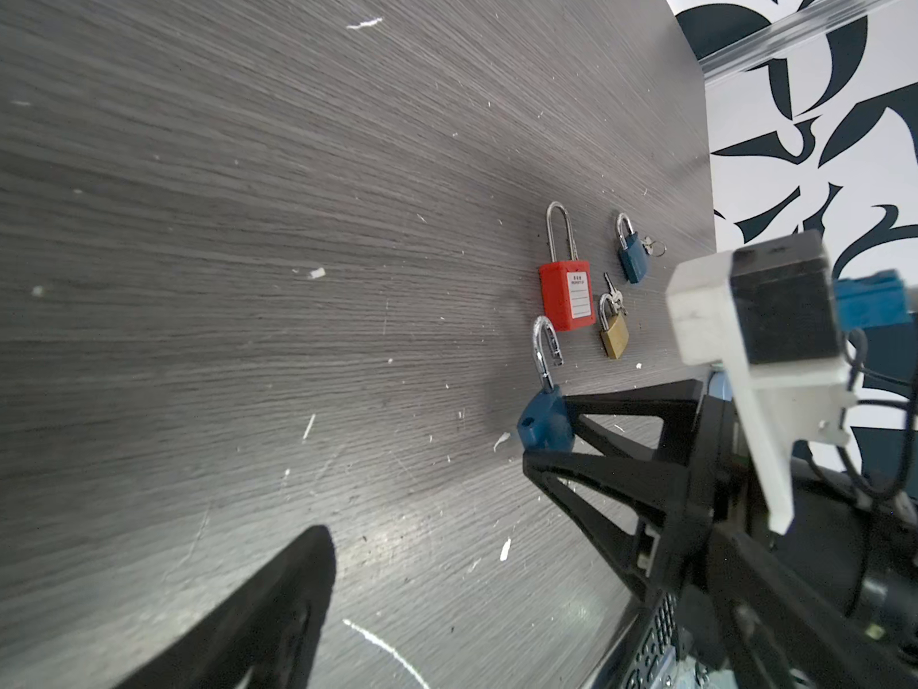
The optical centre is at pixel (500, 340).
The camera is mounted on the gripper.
Prompt: Find the displacement vector from the gripper fingertips to the red lock, in cm, with components along the camera axes, x right, y down, z forward.
Response: (3.5, -8.5, 17.1)

